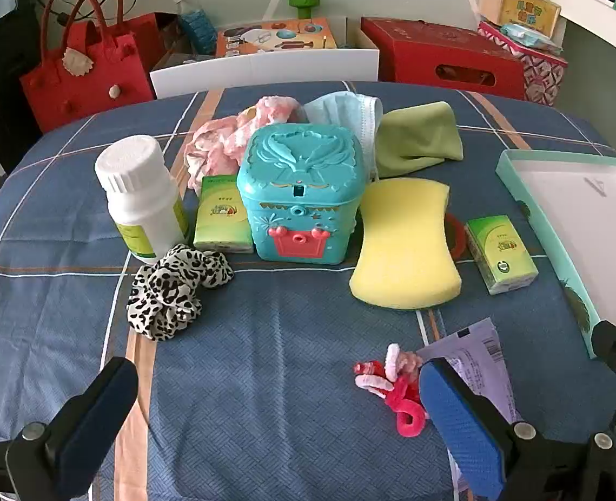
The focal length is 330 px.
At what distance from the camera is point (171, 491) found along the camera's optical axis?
148 mm

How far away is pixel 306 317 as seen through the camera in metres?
0.229

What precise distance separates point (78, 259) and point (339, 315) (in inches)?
9.73

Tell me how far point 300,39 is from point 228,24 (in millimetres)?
270

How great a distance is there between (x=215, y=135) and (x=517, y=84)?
26.61 inches

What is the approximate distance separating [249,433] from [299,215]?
140 millimetres

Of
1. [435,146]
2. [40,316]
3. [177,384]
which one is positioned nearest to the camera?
[177,384]

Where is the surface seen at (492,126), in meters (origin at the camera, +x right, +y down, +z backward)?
(0.269, -0.179, -0.404)

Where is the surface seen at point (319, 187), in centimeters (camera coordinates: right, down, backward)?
(0.7, -3.8, -19.6)

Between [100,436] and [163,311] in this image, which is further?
[163,311]

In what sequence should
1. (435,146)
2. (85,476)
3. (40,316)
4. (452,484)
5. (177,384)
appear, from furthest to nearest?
(435,146), (40,316), (177,384), (452,484), (85,476)

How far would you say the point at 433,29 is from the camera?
2.054ft

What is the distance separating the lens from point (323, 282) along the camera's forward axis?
24.7 cm

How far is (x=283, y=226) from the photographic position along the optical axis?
222 millimetres

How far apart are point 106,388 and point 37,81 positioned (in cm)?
70.9

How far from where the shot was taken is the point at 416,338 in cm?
21.7

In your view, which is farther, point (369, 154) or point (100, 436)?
point (369, 154)

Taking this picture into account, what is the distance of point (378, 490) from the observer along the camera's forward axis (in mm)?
154

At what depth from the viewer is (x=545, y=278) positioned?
24.4cm

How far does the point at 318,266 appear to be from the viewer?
25.8cm

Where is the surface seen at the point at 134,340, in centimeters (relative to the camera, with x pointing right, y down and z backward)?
(-12.8, 6.6, -21.7)

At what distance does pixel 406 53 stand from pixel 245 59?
0.997 feet

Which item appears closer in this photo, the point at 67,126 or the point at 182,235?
the point at 182,235
